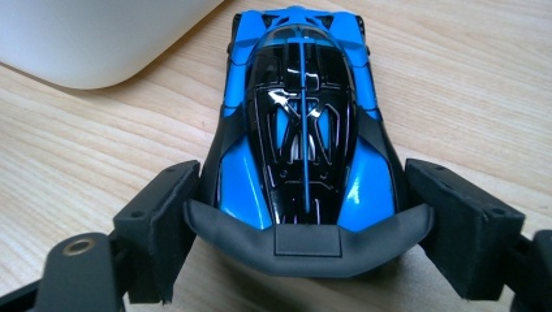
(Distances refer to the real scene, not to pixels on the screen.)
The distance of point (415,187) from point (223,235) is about 2 inches.
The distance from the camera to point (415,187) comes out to 3 inches.
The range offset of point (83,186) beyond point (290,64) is 1 inch.
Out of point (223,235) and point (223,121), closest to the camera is point (223,235).
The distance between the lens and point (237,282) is 4 inches.
